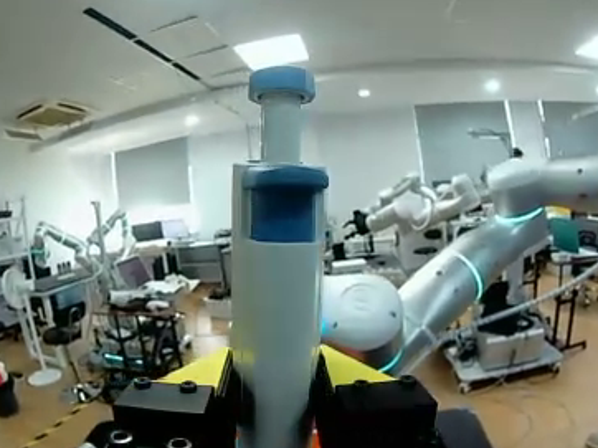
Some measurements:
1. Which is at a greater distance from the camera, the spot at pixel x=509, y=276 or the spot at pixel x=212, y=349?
The more distant is the spot at pixel x=212, y=349.
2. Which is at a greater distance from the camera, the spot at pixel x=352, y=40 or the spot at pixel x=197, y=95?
The more distant is the spot at pixel x=197, y=95.
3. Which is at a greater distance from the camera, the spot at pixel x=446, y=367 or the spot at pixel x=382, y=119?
The more distant is the spot at pixel x=382, y=119.
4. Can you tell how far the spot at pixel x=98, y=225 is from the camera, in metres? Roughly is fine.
2.8 metres, roughly.
